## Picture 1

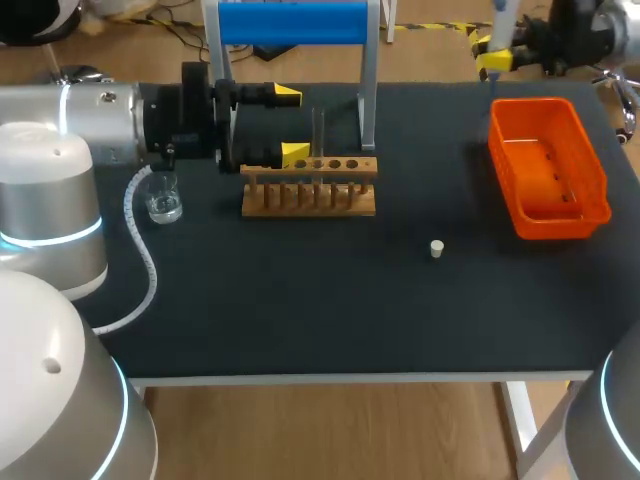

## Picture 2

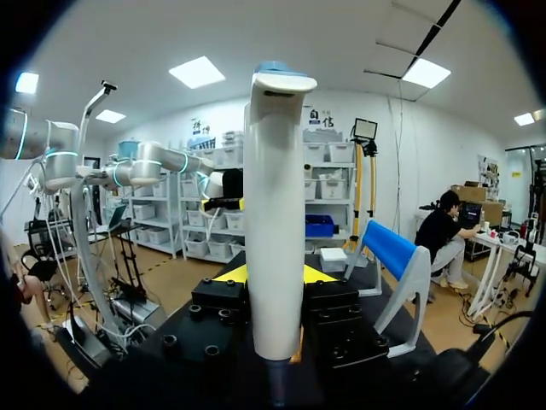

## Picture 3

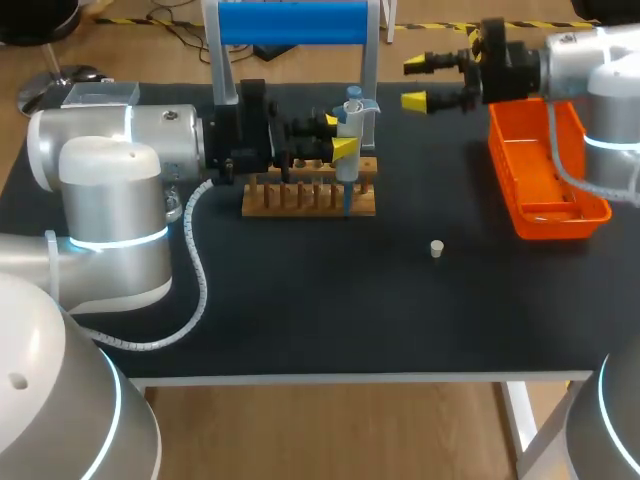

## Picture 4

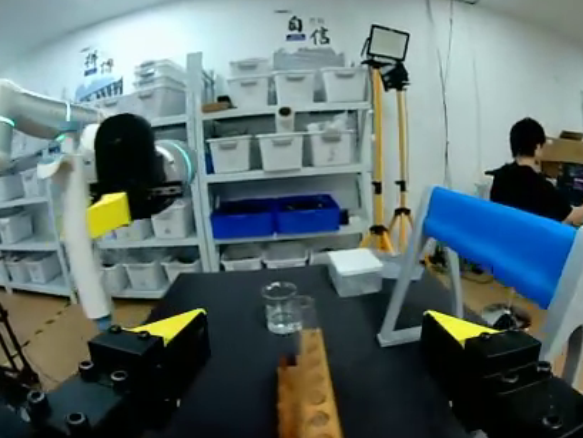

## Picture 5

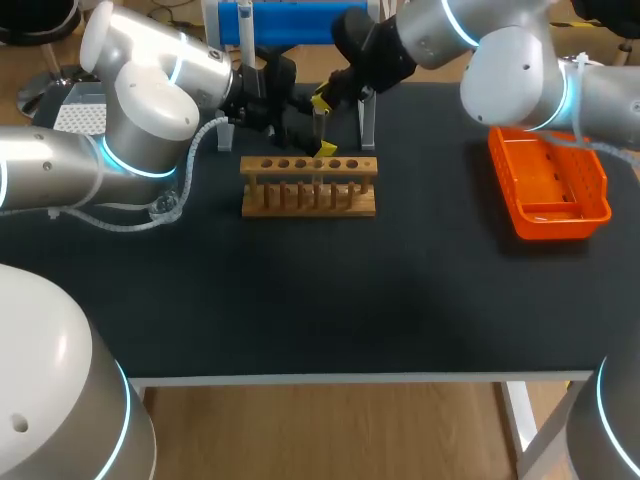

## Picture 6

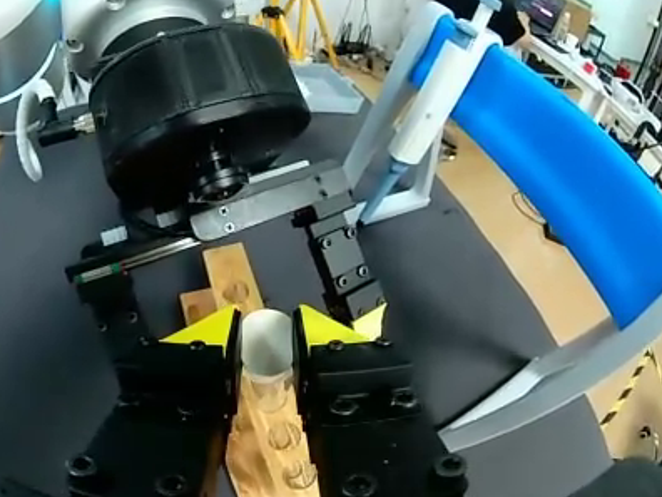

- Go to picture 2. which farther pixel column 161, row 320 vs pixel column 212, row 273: Pixel column 212, row 273
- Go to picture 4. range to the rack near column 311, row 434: 0.2 metres
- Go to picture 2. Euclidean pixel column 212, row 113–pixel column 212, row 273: 2.5 metres
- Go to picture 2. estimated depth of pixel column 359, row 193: 1.8 metres
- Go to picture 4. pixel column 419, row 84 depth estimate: 2.3 metres
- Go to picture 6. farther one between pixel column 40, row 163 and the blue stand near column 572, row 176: Pixel column 40, row 163
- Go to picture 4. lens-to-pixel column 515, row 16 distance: 2.1 metres
